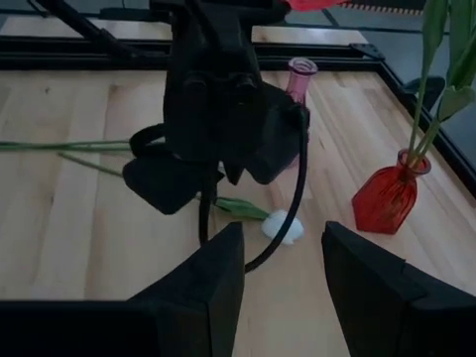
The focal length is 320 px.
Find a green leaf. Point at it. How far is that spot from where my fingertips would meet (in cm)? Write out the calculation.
Where the fingertips would meet: at (287, 234), depth ≈ 10.9 cm
Green leaf: at (458, 98), depth ≈ 21.6 cm
Ahead = object depth - fingertip depth = 21.6 - 10.9 = 10.7 cm
Right of the fingertips ≈ 12.6 cm
Down from the fingertips ≈ -7.3 cm
Straight-line distance = √(ahead² + right² + down²) = √(10.7² + 12.6² + (-7.3)²) = 18.1 cm
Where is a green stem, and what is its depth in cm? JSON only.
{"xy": [64, 155], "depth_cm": 41.4}
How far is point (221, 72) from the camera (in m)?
0.165
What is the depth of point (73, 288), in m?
0.310
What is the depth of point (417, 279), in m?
0.067
